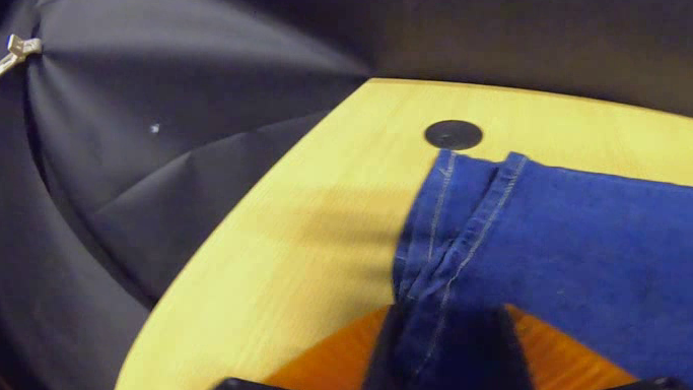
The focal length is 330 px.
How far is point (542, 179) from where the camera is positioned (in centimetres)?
19.1

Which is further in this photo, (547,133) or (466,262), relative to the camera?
(547,133)

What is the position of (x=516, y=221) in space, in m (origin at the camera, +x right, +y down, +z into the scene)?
(0.101, 0.020, 0.175)

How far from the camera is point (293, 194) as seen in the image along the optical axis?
0.804 ft

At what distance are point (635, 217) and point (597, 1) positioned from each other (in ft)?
0.728

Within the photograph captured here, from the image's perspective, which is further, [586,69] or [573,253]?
[586,69]

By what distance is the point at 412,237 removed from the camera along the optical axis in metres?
0.188

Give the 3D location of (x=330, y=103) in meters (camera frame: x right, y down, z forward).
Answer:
(-0.026, -0.133, 0.410)

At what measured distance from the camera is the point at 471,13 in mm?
249

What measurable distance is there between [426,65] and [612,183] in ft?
0.814

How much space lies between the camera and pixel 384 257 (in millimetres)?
184

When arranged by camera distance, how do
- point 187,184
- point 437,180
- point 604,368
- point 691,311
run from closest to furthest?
point 604,368, point 691,311, point 437,180, point 187,184

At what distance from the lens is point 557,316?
4.90 inches

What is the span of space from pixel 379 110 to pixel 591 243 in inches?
9.59

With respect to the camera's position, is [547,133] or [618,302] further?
[547,133]

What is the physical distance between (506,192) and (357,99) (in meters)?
0.222

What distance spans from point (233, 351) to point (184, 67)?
1.175 ft

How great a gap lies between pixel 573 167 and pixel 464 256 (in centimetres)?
13.2

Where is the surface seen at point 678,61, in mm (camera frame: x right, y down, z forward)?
(312, -154, 165)

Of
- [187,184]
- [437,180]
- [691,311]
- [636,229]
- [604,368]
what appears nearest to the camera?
[604,368]

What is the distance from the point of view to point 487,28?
0.843ft

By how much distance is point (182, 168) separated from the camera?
39.8cm

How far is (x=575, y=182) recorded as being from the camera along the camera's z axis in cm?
17.9
